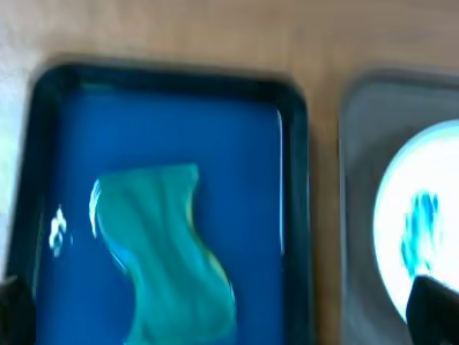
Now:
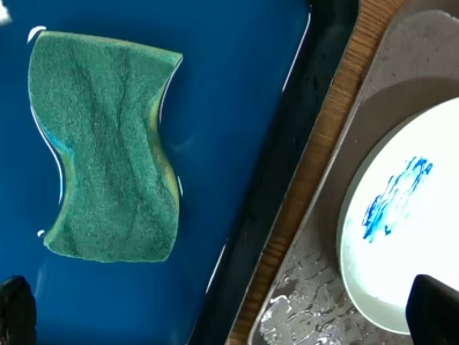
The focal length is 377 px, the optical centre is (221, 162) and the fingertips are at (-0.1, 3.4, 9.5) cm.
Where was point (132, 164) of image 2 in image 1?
[181, 255]
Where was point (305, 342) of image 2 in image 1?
out of view
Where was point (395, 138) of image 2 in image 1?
[388, 181]
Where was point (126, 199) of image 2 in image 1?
[184, 285]
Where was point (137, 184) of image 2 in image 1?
[189, 271]
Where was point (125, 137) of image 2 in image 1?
[171, 234]
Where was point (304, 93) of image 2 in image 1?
[293, 166]
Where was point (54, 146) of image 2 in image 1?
[123, 259]
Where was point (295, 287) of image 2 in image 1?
out of view
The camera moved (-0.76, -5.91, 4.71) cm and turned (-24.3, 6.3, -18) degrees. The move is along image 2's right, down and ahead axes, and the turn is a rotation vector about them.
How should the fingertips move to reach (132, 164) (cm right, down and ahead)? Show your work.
Same point in image 1: (181, 255)
Lens distortion: small
Corrected for the turn = (181, 255) rotated by (24.3, -6.3, 18) degrees = (137, 71)
Parallax in y = 71 − 164 = -93 px
Pixels from centre = 71 − 162 = -91 px
Depth = (focal length × move down − pixels from centre × move ahead) / parallax = (377 × (-5.91) − (-91) × 4.71) / (-93) = (-2228.07 − (-428.61)) / (-93) = -1799.46 / (-93) = 19.3 cm
Right of the camera = (x − centre x) × depth / focal length = (132 − 221) × 19.3 / 377 = -4.6 cm
Down from the camera = (y − centre y) × depth / focal length = (164 − 162) × 19.3 / 377 = 0.1 cm
From the fingertips = (right, down, depth) − fingertips = (-4.6, 0.1, 19.3) − (-0.1, 3.4, 9.5) = (-4.5, -3.3, 9.8) cm
Between the fingers? no
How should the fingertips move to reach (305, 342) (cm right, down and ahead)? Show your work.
Same point in image 1: out of view, so can't triangulate
Depth ≈ 29.3 cm
Right of the camera = (x − centre x) × depth / focal length = (305 − 221) × 29.3 / 377 = 6.5 cm
Down from the camera = (y − centre y) × depth / focal length = (342 − 162) × 29.3 / 377 = 14.0 cm
From the fingertips = (right, down, depth) − fingertips = (6.5, 14.0, 29.3) − (-0.1, 3.4, 9.5) = (6.6, 10.6, 19.8) cm
Between the fingers? no
